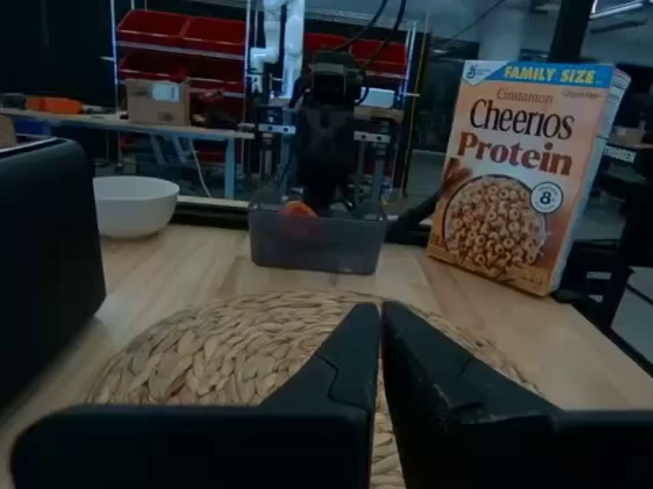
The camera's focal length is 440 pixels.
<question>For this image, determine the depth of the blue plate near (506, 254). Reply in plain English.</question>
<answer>I don't see the blue plate anywhere in the frame.</answer>
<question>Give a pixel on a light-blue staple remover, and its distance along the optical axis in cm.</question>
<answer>I can't tell, because I don't see any light-blue staple remover.</answer>
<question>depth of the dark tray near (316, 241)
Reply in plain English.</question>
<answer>About 61.9 cm.</answer>
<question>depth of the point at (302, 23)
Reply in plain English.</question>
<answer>261.2 cm or so.</answer>
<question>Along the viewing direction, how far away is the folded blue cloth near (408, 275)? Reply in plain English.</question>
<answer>There isn't a folded blue cloth in this view.</answer>
